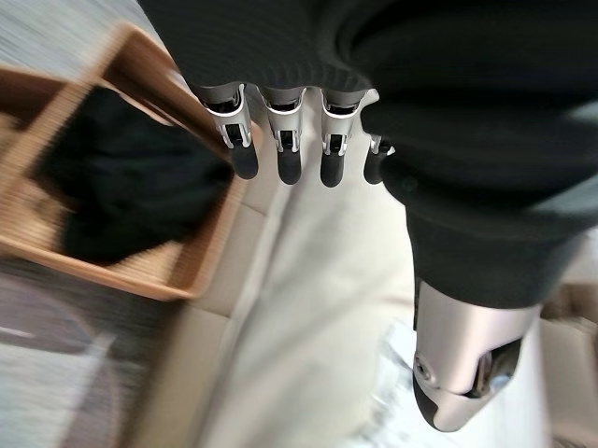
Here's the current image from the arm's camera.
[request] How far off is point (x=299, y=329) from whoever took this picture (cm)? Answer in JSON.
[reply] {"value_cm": 44.5}
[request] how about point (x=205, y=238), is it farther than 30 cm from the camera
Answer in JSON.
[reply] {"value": true}
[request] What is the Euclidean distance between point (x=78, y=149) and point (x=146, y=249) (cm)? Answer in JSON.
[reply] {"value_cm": 17.2}
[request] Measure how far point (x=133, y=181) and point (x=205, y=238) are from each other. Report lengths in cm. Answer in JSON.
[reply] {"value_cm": 14.2}
